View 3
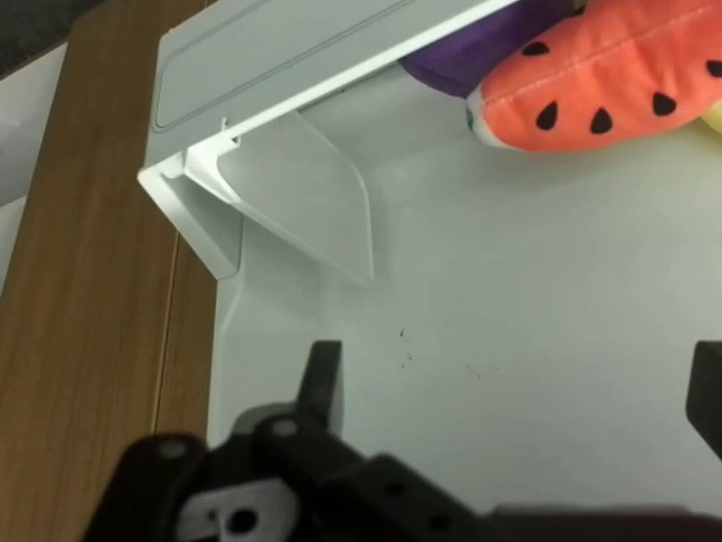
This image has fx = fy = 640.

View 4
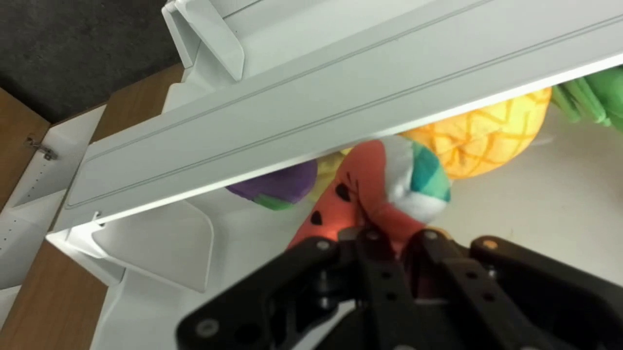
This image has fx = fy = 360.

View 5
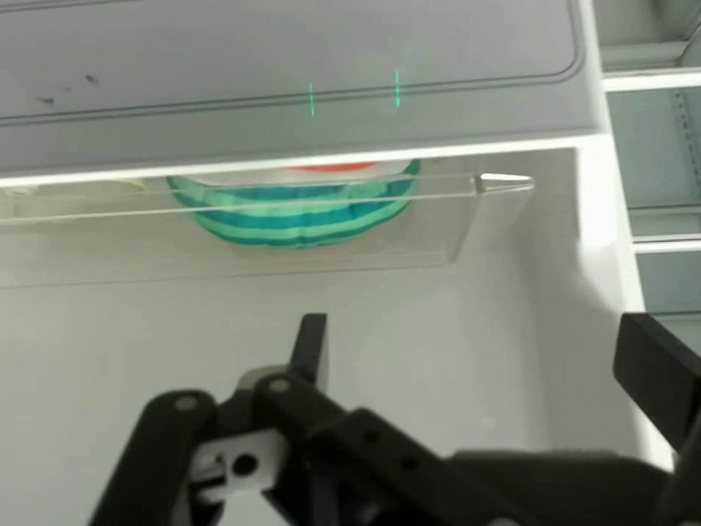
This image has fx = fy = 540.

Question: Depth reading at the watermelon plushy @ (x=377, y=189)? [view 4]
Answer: about 14.2 cm

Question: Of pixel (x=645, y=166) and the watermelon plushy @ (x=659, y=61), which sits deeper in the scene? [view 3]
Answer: pixel (x=645, y=166)

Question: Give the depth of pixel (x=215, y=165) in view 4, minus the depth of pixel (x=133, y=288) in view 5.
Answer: -9.7 cm

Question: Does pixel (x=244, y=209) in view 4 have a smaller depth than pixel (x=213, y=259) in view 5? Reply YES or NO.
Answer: NO

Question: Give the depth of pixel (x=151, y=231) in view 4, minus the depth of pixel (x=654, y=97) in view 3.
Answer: 8.4 cm

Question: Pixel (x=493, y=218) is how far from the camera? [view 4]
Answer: about 29.5 cm

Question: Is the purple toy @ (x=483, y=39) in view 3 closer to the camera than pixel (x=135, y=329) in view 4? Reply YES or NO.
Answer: YES

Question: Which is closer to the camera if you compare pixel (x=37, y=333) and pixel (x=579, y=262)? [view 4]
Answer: pixel (x=579, y=262)

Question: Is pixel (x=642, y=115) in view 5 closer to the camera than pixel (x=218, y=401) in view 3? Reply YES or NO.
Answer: NO

